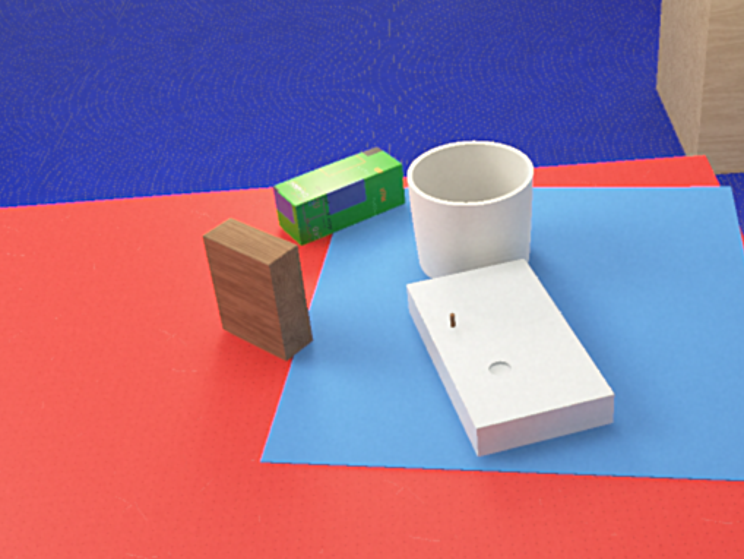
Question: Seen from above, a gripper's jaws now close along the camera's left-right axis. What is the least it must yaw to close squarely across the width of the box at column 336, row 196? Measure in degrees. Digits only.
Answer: 62

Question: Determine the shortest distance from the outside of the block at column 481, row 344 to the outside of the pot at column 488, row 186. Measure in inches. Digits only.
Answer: 0.3

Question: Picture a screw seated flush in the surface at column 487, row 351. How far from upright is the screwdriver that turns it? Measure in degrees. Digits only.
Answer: 0

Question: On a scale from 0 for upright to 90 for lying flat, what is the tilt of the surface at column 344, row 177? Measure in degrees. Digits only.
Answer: 89

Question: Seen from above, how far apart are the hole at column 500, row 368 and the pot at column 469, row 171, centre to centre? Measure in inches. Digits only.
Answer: 8.6

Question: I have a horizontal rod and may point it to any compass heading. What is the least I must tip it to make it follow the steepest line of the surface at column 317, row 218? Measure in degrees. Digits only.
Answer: 90

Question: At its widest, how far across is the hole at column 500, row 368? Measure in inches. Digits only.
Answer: 0.8

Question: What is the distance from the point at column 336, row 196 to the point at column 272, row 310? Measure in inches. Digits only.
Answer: 8.7

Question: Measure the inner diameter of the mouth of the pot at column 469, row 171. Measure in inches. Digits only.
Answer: 4.5

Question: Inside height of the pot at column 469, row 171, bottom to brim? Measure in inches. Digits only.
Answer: 3.7

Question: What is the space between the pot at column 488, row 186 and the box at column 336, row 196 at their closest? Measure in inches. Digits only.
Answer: 2.8

